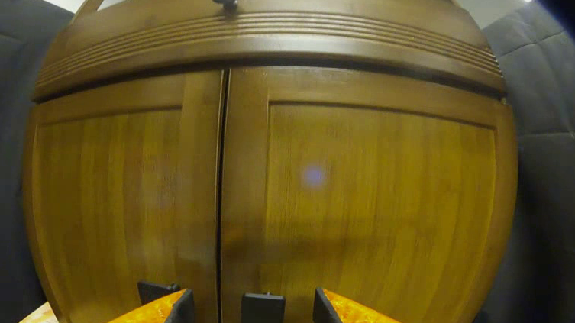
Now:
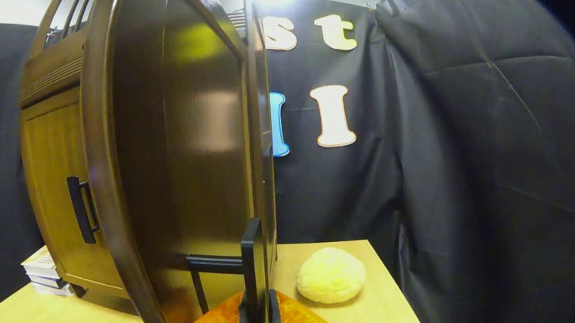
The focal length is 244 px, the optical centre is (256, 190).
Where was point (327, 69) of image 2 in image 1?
hidden
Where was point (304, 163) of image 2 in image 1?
hidden
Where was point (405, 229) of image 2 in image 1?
hidden
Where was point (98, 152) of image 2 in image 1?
moved
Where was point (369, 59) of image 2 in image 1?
hidden
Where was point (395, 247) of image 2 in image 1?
hidden
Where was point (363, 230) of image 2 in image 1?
hidden
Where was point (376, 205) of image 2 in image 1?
hidden
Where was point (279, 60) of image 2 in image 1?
hidden
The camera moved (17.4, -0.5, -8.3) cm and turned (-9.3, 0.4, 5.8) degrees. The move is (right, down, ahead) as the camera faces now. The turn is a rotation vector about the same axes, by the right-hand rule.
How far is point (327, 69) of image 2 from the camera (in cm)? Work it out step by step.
Match in image 1: hidden, so can't triangulate
Depth by eye: about 85.2 cm
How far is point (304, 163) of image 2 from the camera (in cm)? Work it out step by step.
Match in image 1: hidden, so can't triangulate
Depth by eye: about 90.6 cm
